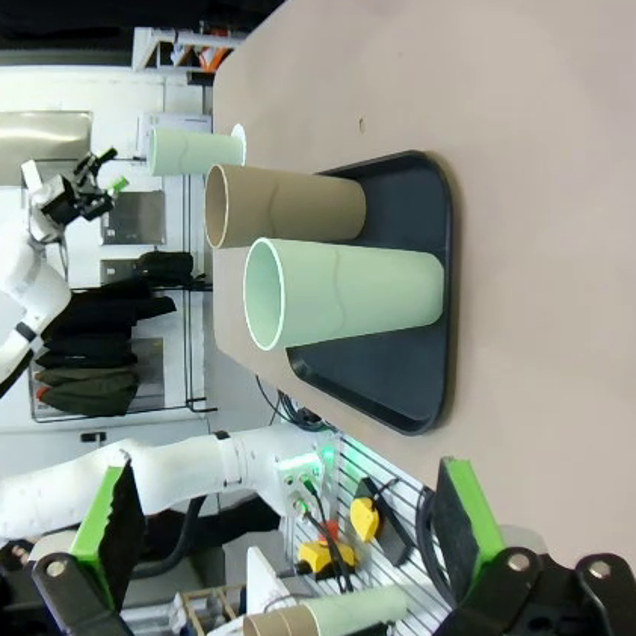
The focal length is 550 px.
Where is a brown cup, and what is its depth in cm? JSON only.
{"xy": [251, 203], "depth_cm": 50.7}
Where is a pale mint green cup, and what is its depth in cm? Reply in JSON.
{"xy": [308, 290], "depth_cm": 39.2}
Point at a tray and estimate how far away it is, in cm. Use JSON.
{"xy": [393, 376], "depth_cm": 54.1}
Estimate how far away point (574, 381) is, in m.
0.332
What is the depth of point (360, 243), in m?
0.581
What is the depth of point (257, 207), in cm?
51.1
